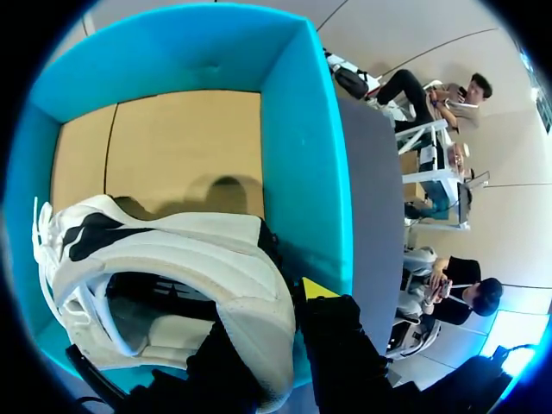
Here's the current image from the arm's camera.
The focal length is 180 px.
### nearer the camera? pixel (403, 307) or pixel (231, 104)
pixel (231, 104)

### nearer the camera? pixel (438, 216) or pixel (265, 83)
pixel (265, 83)

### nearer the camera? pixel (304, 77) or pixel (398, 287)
pixel (304, 77)

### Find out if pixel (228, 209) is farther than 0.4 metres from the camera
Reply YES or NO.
NO

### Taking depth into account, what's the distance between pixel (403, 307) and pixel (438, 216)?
0.819 metres

